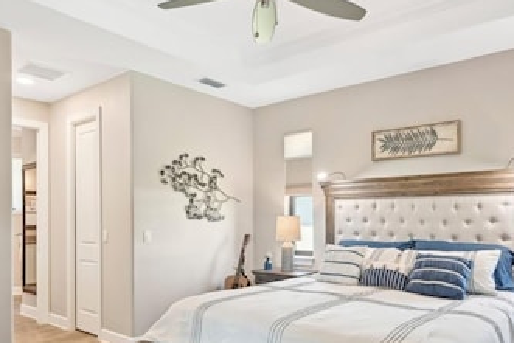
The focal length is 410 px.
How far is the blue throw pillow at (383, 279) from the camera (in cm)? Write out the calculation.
Edge pixels: (361, 274), (408, 281)
Real size ≈ 39.3 cm
Size in the image = √((408 - 361)² + (281 - 274)²) = 48 px
Depth = focal length × real size / size in the image = 410 × 39.3 / 48 = 335.7 cm
